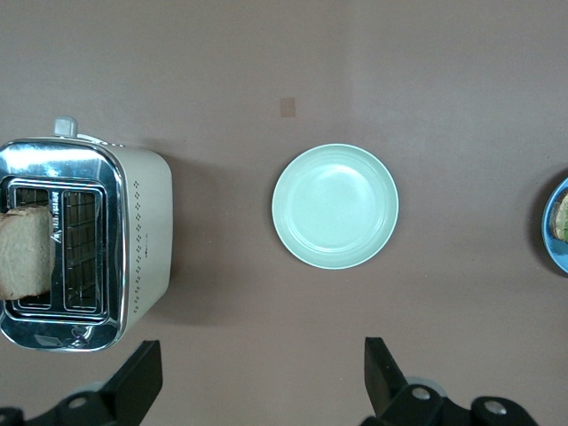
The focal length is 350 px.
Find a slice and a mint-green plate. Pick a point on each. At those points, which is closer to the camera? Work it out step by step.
Slice: pixel (27, 252), depth ≈ 37.2 cm
Mint-green plate: pixel (335, 197), depth ≈ 55.3 cm
Comparison: 37.2 < 55.3
Closer to the camera: slice
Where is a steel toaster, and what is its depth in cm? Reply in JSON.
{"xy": [105, 191], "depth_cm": 37.5}
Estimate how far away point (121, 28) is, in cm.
52.2
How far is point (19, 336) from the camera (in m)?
0.397
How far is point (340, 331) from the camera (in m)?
0.593
